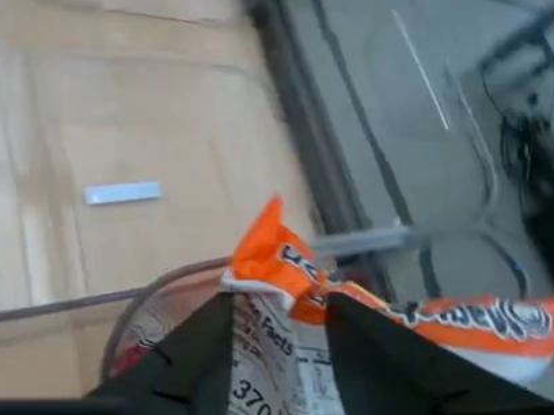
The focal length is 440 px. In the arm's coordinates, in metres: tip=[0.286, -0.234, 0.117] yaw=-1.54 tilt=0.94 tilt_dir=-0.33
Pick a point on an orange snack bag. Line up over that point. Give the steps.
Orange snack bag: at (274, 370)
Spot straight below the gripper: (277, 310)
Offset right in the image ≈ 0.002 m
Offset up in the image ≈ -0.014 m
Image right, in the arm's axes = (cos(yaw), sin(yaw)) = (cos(-1.54), sin(-1.54)) = (0.031, -1.000)
Image up, in the arm's axes = (-sin(yaw), cos(yaw)) = (1.000, 0.031)
Move = offset right × image right + offset up × image up = 0.002 × (0.031, -1.000) + (-0.014) × (1.000, 0.031) = (-0.014, -0.002) m
New position = tip + move = (0.286, -0.234) + (-0.014, -0.002) = (0.272, -0.236) m
Distance to move = √((-0.014)² + (-0.002)²) = 0.014 m
Lined up before the move (within 0.02 m)? 0.014 < 0.02, so yes
